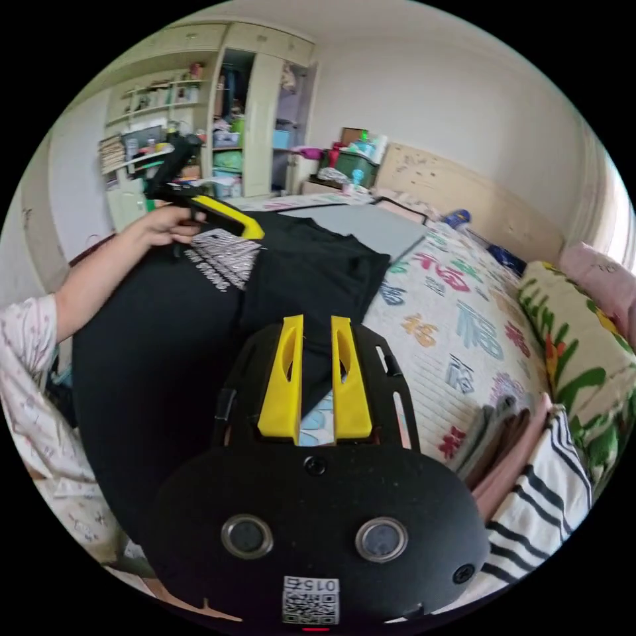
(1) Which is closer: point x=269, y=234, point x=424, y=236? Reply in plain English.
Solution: Point x=269, y=234 is in front.
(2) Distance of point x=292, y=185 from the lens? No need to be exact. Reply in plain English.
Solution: Its depth is about 2850 mm.
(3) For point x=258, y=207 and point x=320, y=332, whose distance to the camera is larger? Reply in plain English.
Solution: point x=258, y=207
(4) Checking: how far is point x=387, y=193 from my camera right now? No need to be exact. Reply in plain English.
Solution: Close to 2043 mm.
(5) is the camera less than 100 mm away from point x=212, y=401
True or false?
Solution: False.
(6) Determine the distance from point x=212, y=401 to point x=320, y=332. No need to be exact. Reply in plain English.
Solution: Around 219 mm.
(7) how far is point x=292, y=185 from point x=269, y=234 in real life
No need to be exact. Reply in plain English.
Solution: ~3119 mm
